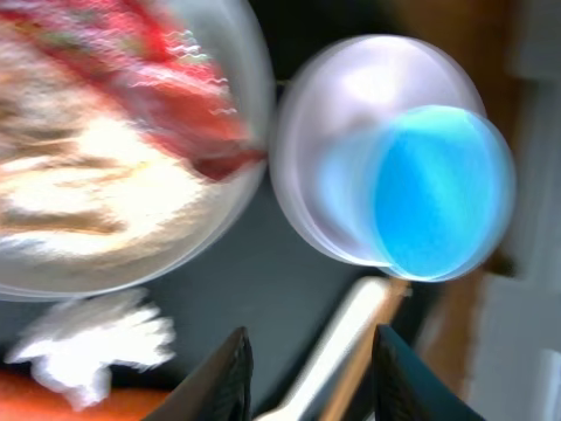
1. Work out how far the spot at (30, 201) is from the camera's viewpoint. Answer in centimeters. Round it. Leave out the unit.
19
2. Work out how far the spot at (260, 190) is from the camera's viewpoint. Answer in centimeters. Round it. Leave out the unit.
23
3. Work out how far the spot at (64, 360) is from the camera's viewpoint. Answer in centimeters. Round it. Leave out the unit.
18
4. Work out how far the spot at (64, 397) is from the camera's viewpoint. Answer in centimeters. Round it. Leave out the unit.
20
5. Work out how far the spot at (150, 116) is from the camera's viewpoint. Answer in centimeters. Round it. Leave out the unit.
18
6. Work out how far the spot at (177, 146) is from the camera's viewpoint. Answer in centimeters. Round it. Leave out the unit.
18
